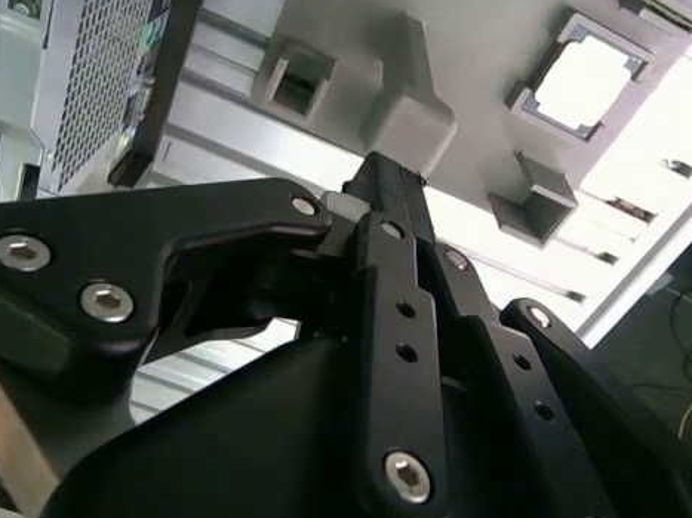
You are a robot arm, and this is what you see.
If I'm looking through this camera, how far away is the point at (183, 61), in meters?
Around 0.334 meters.
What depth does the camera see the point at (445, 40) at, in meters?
I'd say 0.332 meters.
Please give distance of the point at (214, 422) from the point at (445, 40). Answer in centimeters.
31.0 centimeters or so.
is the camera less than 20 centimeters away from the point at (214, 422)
yes
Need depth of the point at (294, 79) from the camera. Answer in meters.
0.335 meters or so.
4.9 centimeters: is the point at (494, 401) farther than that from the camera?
yes
